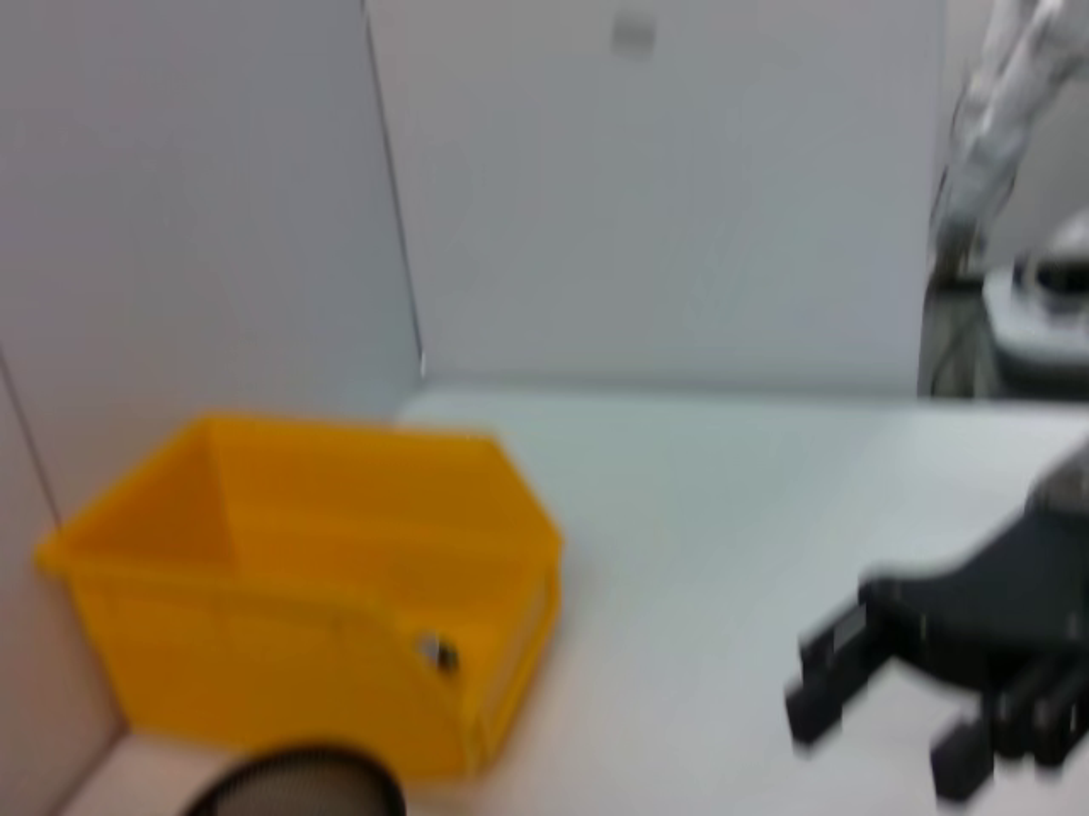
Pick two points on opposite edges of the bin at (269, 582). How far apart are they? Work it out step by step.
Real size: about 24.3 cm
Opposite edges: (59, 576), (555, 616)
Size in pixels = sqrt((555 - 59)^2 + (616 - 576)^2) = 498 px
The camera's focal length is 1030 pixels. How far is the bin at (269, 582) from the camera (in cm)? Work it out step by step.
Depth = focal length * real size / size in pixels = 1030 * 24.3 / 498 = 50.3 cm
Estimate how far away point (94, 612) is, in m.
0.504
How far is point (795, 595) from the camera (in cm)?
60.2
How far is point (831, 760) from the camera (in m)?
0.491
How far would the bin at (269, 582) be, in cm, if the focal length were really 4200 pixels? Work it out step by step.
Depth = focal length * real size / size in pixels = 4200 * 24.3 / 498 = 204.9 cm
